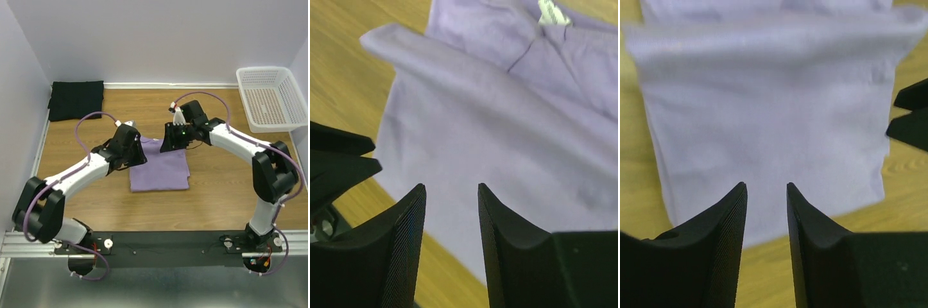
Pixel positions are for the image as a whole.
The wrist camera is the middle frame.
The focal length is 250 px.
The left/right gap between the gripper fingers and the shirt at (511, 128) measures 5 cm right.
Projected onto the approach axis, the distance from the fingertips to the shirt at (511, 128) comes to 8 cm.
